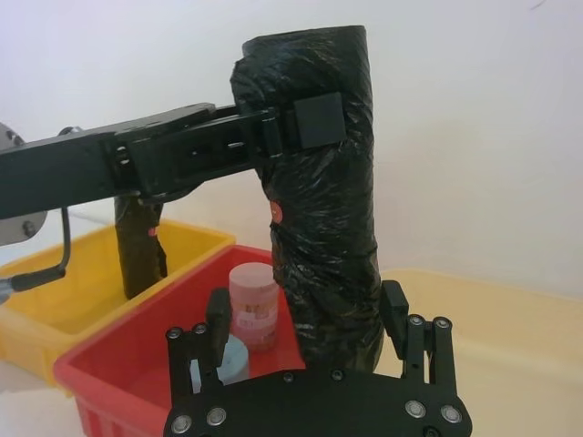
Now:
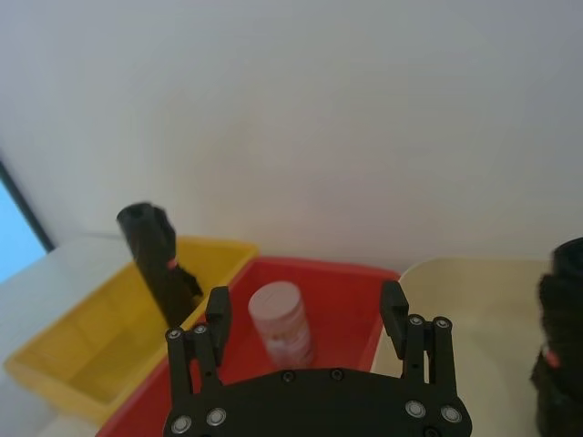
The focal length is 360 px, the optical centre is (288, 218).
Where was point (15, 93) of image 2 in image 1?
[19, 47]
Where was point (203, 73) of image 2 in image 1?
[224, 72]
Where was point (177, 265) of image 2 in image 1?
[155, 235]
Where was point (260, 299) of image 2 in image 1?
[240, 272]
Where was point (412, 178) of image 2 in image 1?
[386, 203]
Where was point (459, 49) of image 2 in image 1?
[445, 102]
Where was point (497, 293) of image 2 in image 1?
[445, 308]
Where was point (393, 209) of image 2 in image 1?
hidden
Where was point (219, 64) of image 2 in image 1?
hidden
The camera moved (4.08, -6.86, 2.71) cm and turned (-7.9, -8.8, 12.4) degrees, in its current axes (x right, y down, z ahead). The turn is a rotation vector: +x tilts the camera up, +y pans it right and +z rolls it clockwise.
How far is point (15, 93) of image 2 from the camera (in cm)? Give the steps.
Match in image 1: (19, 47)
Lens distortion: small
With the camera's turn undone = (19, 47) rotated by (7.9, 8.8, -12.4) degrees = (50, 60)
Shift in x = 50 − 15 = 35 px
Pixels from centre = 50 − 288 = -238 px
Depth = (focal length × move right − pixels from centre × move ahead) ÷ shift = (360 × 4.08 − (-238) × 2.71) ÷ 35 = (1468.8 − (-644.98)) ÷ 35 = 2113.78 ÷ 35 = 60.4 cm
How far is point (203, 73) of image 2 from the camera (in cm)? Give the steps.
Match in image 1: (224, 72)
Lens distortion: small
With the camera's turn undone = (224, 72) rotated by (7.9, 8.8, -12.4) degrees = (241, 27)
Shift in y = 27 − 73 = -46 px
Pixels from centre = 27 − 218 = -191 px
Depth = (focal length × move down − pixels from centre × move ahead) ÷ shift = (360 × (-6.86) − (-191) × 2.71) ÷ (-46) = (-2469.6 − (-517.61)) ÷ (-46) = -1951.99 ÷ (-46) = 42.4 cm
